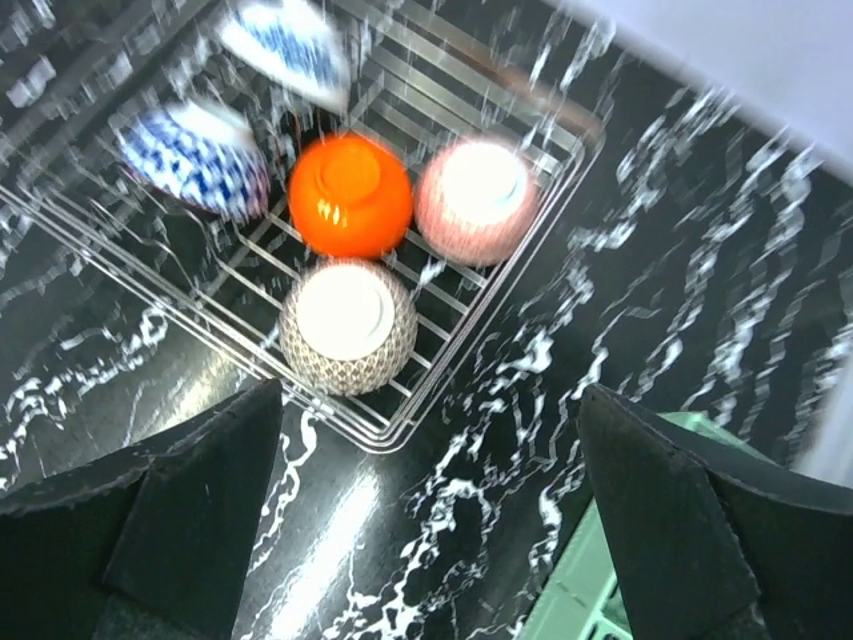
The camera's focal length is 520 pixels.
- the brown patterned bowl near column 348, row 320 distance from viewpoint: 0.395m
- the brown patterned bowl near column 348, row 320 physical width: 0.109m
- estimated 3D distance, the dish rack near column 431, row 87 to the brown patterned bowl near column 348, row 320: 0.288m
